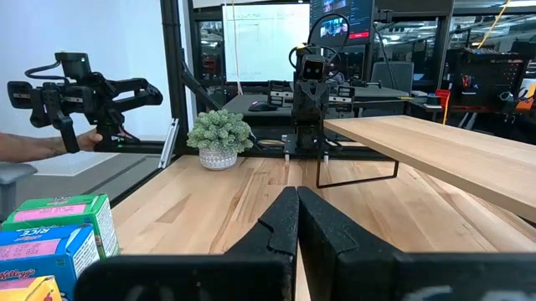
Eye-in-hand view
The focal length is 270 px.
Measured sideways from the fingers, the position of the plank at x=484, y=163 is 9 inches to the right.
Measured sideways from the fingers, the position of the blue carton at x=45, y=251 is 7 inches to the left.
Measured sideways from the fingers, the position of the green carton at x=82, y=209 is 8 inches to the left.
The approach-axis offset between the TCP and the plank at x=484, y=163 is 7 inches.
Aligning the fingers with the green carton at x=82, y=209, as seen in the wrist camera, takes a vertical move of 3 inches down.
The camera is separated from the green carton at x=82, y=209 by 10 inches.
